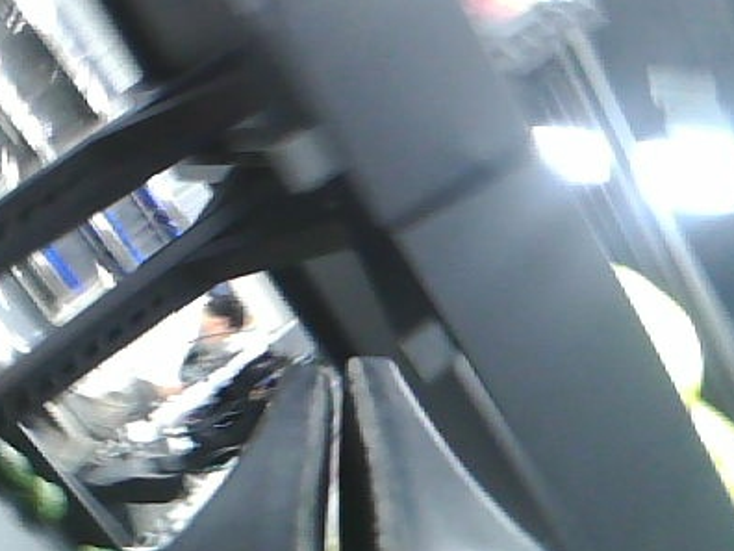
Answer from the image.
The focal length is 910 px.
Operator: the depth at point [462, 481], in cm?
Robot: About 8.9 centimetres.
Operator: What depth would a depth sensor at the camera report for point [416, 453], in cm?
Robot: About 9.3 centimetres.
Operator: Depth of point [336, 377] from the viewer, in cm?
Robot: About 11.5 centimetres.
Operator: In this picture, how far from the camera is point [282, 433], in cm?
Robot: About 9.9 centimetres.
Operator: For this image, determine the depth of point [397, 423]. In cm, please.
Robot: About 9.9 centimetres.
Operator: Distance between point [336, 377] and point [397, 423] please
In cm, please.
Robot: About 1.8 centimetres.
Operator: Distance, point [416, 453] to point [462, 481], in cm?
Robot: About 0.6 centimetres.
